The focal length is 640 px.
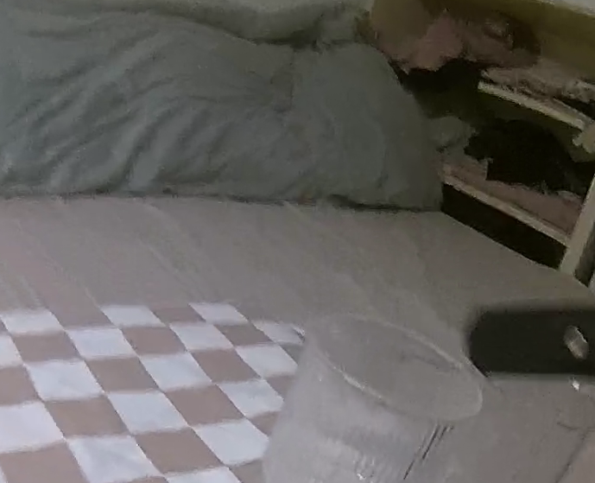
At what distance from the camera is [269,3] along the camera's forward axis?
1595 millimetres

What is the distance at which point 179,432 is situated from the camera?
0.350 meters

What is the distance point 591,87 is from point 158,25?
98.1 cm

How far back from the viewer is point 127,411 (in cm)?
35.1

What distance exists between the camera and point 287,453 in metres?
0.236

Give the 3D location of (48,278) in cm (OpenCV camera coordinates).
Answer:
(-27.4, 3.5, 68.1)

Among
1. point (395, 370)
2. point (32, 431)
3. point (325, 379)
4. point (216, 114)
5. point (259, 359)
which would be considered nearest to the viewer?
point (325, 379)

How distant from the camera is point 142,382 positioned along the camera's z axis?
0.386 m

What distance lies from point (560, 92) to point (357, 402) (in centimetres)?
144.3

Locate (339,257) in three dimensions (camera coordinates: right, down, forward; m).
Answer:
(0.068, 0.024, 1.051)

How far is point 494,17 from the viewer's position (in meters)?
1.738

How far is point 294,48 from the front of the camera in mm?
1601

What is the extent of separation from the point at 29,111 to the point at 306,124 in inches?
23.30

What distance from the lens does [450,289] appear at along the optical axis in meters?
1.055

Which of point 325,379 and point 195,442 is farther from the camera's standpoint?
point 195,442

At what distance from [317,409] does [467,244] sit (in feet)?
4.008

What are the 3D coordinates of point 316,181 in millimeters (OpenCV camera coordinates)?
(40, -121, 1306)

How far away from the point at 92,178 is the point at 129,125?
0.419ft

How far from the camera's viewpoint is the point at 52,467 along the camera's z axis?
287mm

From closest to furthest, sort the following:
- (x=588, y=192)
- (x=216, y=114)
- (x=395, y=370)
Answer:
(x=395, y=370), (x=216, y=114), (x=588, y=192)

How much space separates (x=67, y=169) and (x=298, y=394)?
84.3 centimetres

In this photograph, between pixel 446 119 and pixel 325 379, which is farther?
pixel 446 119

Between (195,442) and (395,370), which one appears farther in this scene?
(195,442)
